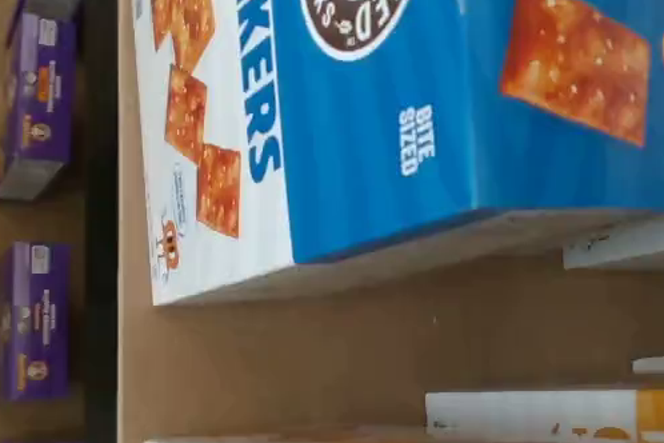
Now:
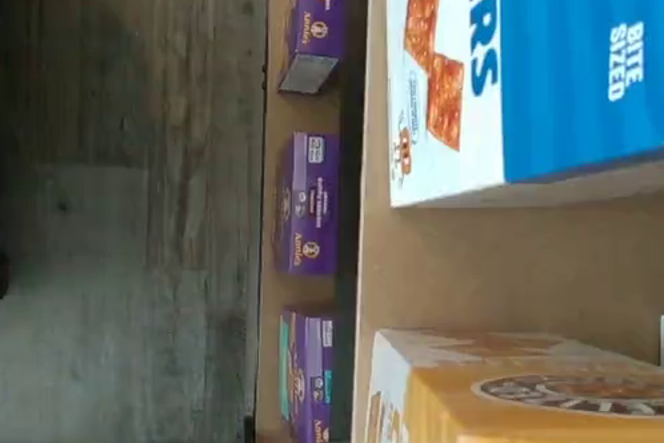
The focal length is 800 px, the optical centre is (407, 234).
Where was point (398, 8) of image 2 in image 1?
[155, 104]
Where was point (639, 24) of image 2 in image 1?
[427, 107]
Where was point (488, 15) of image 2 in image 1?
[266, 104]
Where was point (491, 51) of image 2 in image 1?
[271, 138]
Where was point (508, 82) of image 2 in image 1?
[293, 165]
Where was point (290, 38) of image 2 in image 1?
[5, 142]
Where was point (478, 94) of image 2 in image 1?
[258, 180]
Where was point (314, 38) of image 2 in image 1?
[34, 140]
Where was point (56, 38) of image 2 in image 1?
out of view
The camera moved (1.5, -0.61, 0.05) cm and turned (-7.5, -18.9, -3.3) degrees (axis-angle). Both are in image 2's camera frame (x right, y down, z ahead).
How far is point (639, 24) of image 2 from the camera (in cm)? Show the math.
Match in image 1: (427, 107)
Lens distortion: small
Without the rotation = (427, 107) rotated by (7.5, 18.9, 3.3) degrees = (720, -7)
Shift in x = 720 - 639 = 81 px
Pixels from centre = 720 - 407 = 313 px
Depth = (focal length * move right - pixels from centre * move ahead) / shift = (800 * 1.5 - 313 * 0.05) / 81 = (1200 - 15.65) / 81 = 1184.35 / 81 = 14.6 cm
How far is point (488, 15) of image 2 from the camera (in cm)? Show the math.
Match in image 1: (266, 104)
Lens distortion: small
Without the rotation = (266, 104) rotated by (7.5, 18.9, 3.3) degrees = (543, -7)
Shift in x = 543 - 488 = 55 px
Pixels from centre = 543 - 407 = 136 px
Depth = (focal length * move right - pixels from centre * move ahead) / shift = (800 * 1.5 - 136 * 0.05) / 55 = (1200 - 6.8) / 55 = 1193.2 / 55 = 21.7 cm
